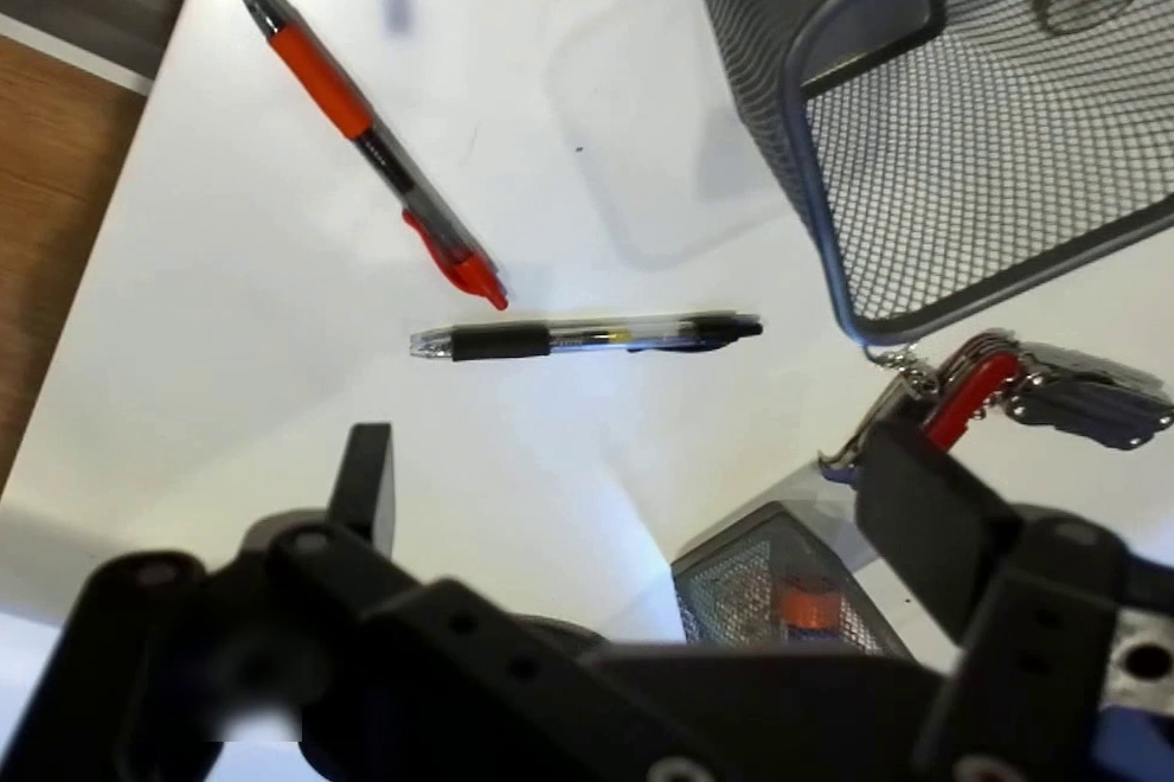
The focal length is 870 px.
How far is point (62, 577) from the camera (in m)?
0.407
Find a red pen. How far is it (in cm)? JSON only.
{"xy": [376, 148], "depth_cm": 28.3}
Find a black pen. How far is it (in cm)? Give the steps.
Location: (589, 337)
Edges: (410, 345), (763, 329)
Span in the image = √((763 − 410)² + (345 − 329)²) = 353 px
Real span ≈ 14.4 cm
Depth = focal length × real span ÷ span in the image = 870 × 14.4 ÷ 353 = 35.5 cm
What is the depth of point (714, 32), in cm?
27.2
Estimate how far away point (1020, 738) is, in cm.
7.3
